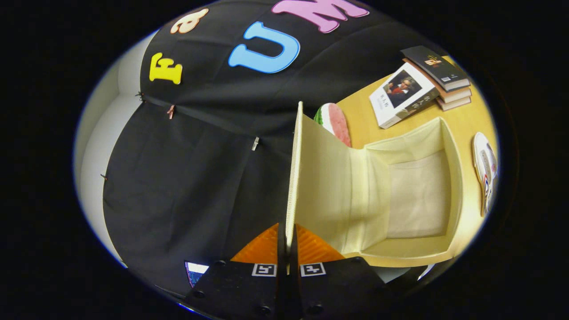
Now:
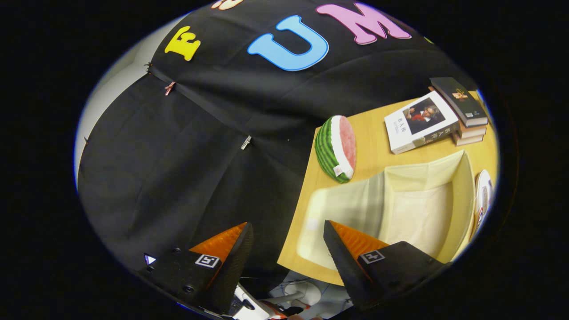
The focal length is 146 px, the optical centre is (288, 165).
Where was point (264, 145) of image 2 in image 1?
[272, 142]
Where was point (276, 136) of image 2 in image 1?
[280, 132]
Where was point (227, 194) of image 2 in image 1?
[250, 193]
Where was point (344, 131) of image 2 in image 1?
[334, 117]
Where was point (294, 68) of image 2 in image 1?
[276, 70]
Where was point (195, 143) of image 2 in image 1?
[210, 154]
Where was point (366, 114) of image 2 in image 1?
[352, 96]
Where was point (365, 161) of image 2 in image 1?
[359, 139]
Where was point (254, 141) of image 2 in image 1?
[263, 141]
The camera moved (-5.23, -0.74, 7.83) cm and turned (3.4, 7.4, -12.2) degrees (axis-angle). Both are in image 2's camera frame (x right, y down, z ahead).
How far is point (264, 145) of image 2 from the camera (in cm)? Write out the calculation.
Same point in image 1: (272, 142)
Lens distortion: small
Without the rotation = (272, 142) rotated by (-3.4, -7.4, 12.2) degrees = (257, 145)
Parallax in x = 257 - 264 = -7 px, too small to triangulate
Estimated depth ≈ 97.7 cm
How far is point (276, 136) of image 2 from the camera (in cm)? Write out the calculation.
Same point in image 1: (280, 132)
Lens distortion: too large to triangulate
Estimated depth ≈ 94.1 cm
